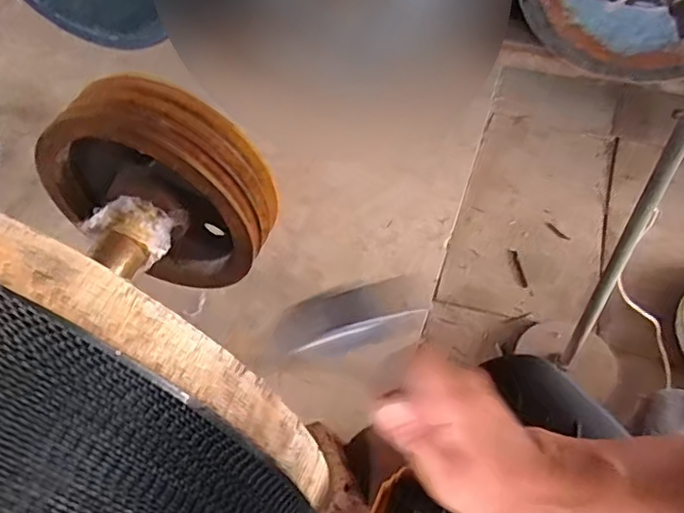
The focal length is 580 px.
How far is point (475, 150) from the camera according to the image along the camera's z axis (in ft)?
4.592

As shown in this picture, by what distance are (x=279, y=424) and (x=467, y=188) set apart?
3.304ft

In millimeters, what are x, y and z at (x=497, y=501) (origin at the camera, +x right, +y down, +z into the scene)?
(96, 151, 361)

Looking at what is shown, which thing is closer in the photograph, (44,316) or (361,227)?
(44,316)

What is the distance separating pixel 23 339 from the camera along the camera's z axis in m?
0.314

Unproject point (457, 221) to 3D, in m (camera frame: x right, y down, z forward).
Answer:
(0.253, -0.077, 1.275)

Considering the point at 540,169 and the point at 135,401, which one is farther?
the point at 540,169

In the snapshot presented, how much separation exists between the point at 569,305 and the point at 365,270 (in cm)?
40.7

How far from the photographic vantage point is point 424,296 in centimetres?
115.8

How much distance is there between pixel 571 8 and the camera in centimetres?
125.9

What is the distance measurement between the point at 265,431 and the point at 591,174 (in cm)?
114.3

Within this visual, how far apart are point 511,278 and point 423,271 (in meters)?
0.179

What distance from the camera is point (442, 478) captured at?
354 millimetres

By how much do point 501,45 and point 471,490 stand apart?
1.374m

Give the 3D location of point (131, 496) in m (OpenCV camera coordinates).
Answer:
(-0.117, 0.133, 0.324)

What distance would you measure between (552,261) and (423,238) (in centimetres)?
26.7

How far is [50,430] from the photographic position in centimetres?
30.8

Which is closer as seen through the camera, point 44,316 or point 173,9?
point 44,316

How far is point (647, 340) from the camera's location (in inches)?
42.39

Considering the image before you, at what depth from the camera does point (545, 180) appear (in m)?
1.312

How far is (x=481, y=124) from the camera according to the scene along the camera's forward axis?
1.443m

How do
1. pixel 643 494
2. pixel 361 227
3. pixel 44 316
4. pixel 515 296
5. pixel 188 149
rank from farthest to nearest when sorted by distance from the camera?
pixel 361 227, pixel 515 296, pixel 188 149, pixel 643 494, pixel 44 316

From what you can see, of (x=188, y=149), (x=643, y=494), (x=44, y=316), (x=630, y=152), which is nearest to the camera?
(x=44, y=316)
